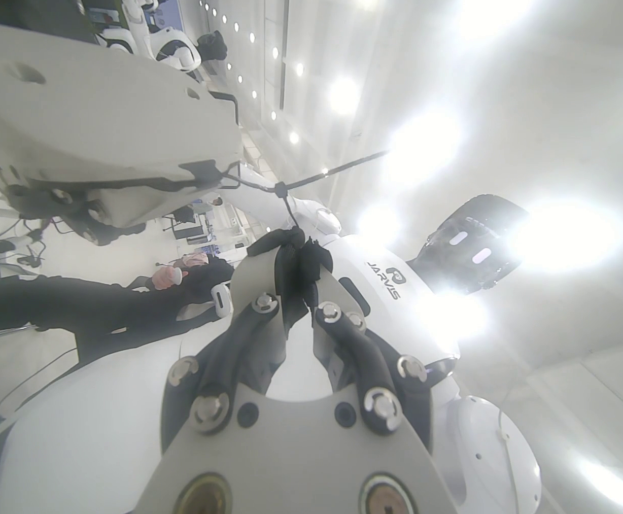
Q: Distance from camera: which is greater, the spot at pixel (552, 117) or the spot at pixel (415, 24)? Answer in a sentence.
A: The spot at pixel (415, 24) is further away.
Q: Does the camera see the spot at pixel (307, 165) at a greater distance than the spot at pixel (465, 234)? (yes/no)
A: Yes
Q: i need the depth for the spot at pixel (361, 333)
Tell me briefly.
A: About 0.08 m from the camera.
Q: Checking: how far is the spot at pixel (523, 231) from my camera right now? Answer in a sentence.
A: The depth is 0.43 m.
